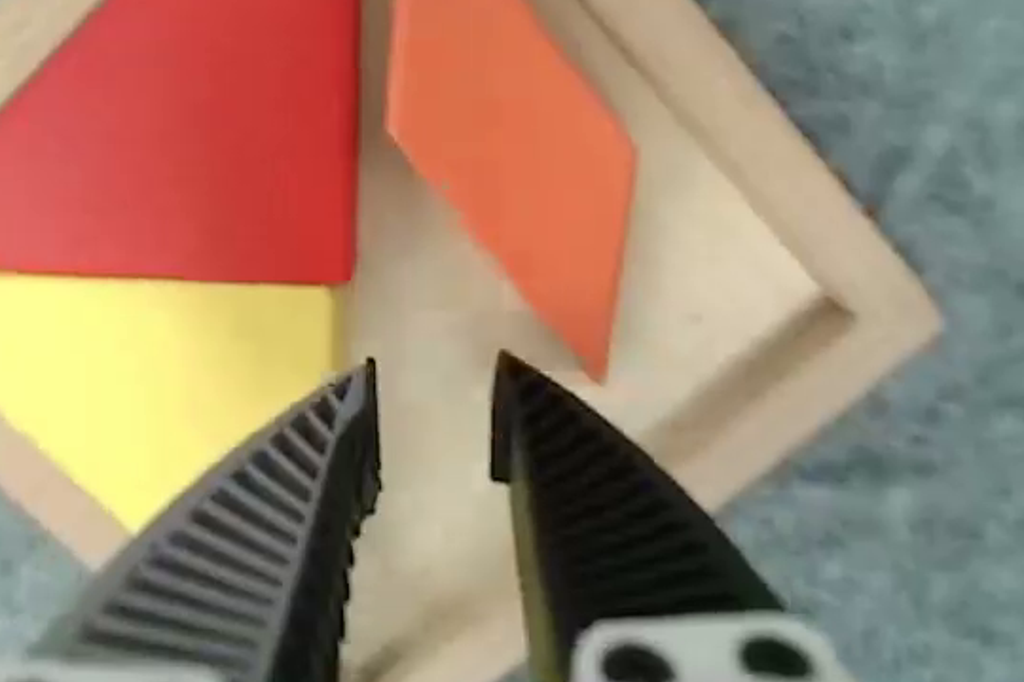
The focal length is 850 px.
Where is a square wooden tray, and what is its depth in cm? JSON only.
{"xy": [823, 324], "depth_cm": 13.3}
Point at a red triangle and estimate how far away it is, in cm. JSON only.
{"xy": [190, 108], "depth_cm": 12.2}
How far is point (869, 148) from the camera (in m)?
0.131
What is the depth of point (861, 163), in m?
0.131
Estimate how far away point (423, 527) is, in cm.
14.1
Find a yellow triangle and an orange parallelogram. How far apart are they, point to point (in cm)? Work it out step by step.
Yellow triangle: pixel (114, 377), depth ≈ 12.9 cm
Orange parallelogram: pixel (511, 139), depth ≈ 12.2 cm
Difference across the image ≈ 6.8 cm
Depth difference = 12.9 - 12.2 = 0.7 cm
Total distance = √(difference across the image² + depth difference²) = √(6.8² + 0.7²) = 6.8 cm
